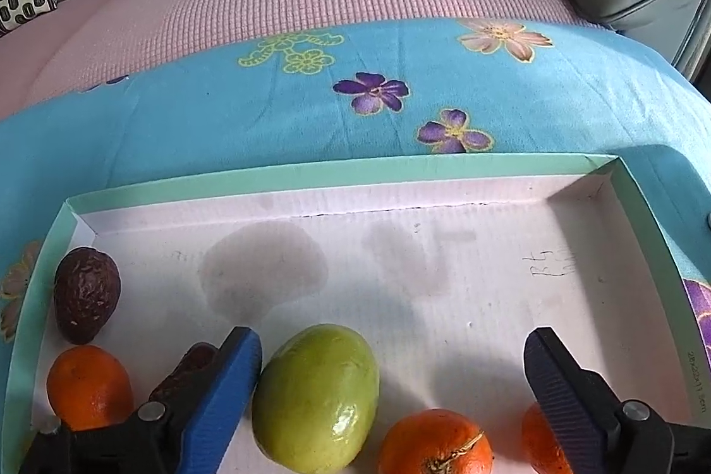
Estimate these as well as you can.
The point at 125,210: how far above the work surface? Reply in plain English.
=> It's 1.6 cm up.
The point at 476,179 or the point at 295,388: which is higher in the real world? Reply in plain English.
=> It's the point at 295,388.
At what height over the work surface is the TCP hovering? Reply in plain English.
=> The tips are 1.8 cm up.
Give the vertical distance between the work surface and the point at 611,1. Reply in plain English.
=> Its height is 1.6 cm.
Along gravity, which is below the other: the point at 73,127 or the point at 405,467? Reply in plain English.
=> The point at 73,127 is lower.
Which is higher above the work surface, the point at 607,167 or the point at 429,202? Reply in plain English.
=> The point at 607,167 is higher.
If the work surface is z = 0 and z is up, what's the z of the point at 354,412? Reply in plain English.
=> Its height is 3.3 cm.
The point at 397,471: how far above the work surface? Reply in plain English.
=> Its height is 2.6 cm.
